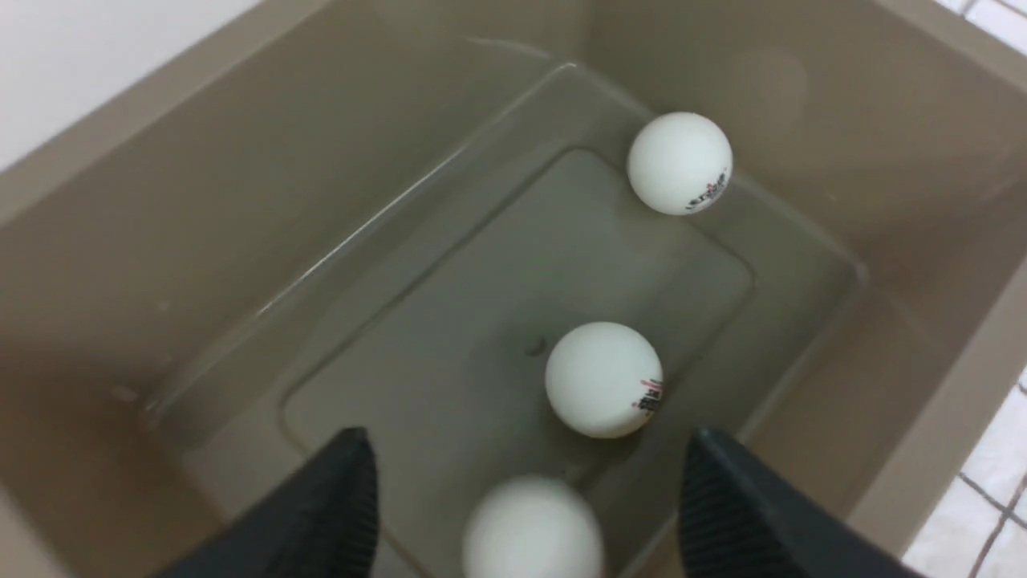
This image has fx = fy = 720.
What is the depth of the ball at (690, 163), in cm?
28.8
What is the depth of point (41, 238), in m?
0.198
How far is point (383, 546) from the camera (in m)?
0.251
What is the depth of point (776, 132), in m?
0.292
